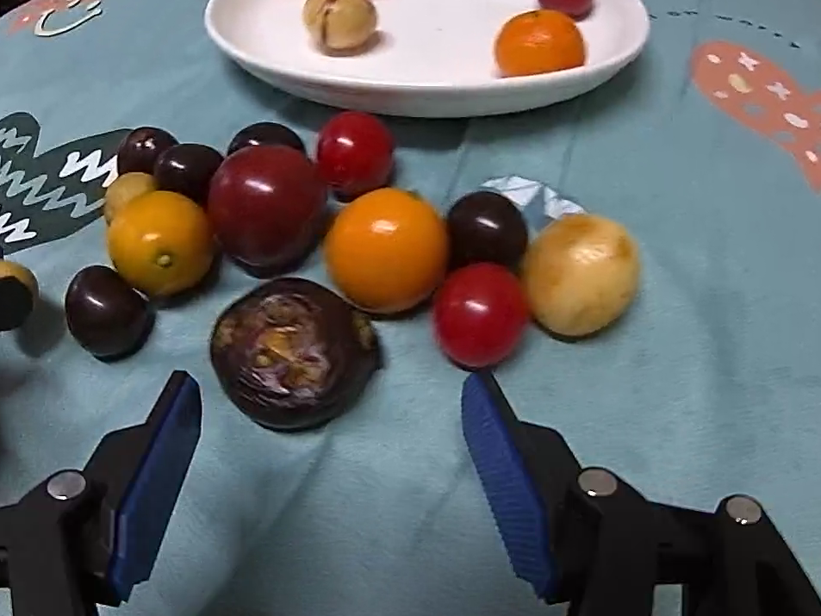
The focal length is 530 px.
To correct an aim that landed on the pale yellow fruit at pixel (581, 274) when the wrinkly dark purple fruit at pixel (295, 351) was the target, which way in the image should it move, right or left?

left

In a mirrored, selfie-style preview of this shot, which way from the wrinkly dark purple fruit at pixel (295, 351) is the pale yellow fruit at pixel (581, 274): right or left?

left

